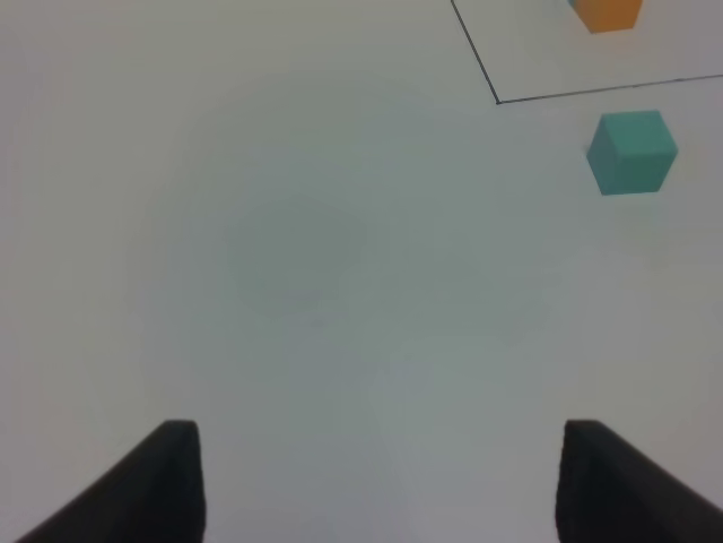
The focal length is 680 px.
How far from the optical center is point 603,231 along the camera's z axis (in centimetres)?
46.1

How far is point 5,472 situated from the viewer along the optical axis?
34.8cm

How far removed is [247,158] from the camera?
1.627 feet

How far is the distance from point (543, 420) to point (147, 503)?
310mm

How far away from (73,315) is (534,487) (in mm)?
279

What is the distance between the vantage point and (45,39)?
0.576 m

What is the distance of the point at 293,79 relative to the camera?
552 millimetres

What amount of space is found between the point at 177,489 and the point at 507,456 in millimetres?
281

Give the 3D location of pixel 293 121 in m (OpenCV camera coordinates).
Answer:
(-0.057, -0.117, 0.522)

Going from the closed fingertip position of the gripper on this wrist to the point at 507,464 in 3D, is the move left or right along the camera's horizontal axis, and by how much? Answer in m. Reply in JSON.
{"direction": "right", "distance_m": 0.069}

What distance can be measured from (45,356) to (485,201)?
0.961 ft

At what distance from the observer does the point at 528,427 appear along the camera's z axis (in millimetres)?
371

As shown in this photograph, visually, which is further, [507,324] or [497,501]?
[507,324]

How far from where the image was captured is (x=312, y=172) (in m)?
0.489

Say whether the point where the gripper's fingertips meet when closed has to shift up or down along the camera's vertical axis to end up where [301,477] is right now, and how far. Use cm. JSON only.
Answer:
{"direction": "down", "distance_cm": 7.3}

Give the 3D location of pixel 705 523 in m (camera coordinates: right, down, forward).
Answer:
(0.043, 0.031, 0.087)

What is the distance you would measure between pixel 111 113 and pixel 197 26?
12.4 centimetres

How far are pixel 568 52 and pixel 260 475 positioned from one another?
1.417 feet

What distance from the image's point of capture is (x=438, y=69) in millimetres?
563

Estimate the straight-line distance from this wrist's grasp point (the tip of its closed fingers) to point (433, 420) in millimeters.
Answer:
255

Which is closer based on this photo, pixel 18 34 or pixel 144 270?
pixel 144 270

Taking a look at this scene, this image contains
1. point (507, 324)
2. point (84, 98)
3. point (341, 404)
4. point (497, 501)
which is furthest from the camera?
point (84, 98)

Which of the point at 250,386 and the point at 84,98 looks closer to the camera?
the point at 250,386

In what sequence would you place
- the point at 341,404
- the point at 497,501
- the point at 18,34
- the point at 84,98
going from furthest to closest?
the point at 18,34 → the point at 84,98 → the point at 341,404 → the point at 497,501

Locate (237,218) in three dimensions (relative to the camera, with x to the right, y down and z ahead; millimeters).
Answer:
(-87, -38, 460)

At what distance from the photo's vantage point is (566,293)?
1.405ft

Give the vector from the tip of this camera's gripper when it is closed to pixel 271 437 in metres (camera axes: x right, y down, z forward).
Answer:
(-0.054, 0.055, 0.240)
